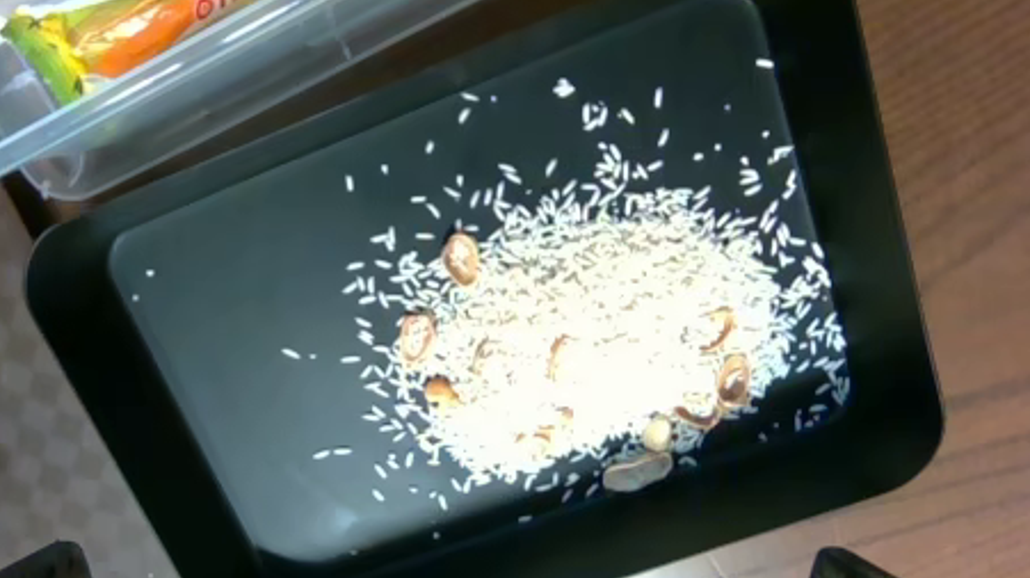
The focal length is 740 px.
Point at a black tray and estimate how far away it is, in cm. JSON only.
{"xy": [167, 309], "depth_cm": 28.1}
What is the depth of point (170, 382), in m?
0.290
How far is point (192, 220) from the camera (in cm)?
27.1
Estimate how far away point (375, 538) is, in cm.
30.8
